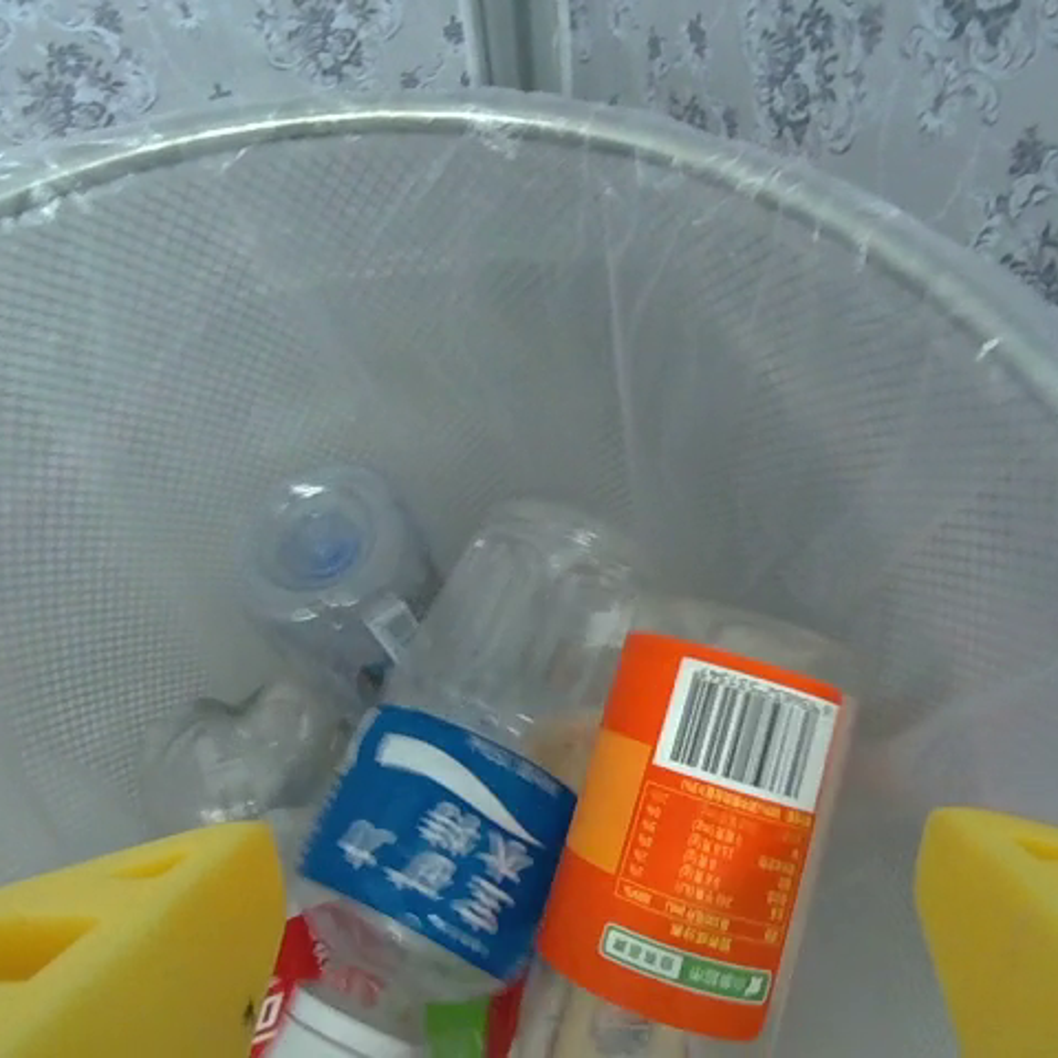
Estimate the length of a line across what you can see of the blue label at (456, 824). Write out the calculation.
Real size ≈ 4.7 cm
Opposite edges: (406, 922), (497, 746)
Apparent size = sqrt((497 - 406)^2 + (922 - 746)^2) = 198 px
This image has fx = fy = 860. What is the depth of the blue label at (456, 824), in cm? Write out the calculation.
Distance from the camera = focal length * real size / apparent size = 860 * 4.7 / 198 = 20.4 cm
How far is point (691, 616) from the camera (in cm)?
22.1
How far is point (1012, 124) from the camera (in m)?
0.202
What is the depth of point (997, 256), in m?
0.222
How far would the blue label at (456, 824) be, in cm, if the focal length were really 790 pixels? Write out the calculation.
Distance from the camera = focal length * real size / apparent size = 790 * 4.7 / 198 = 18.8 cm
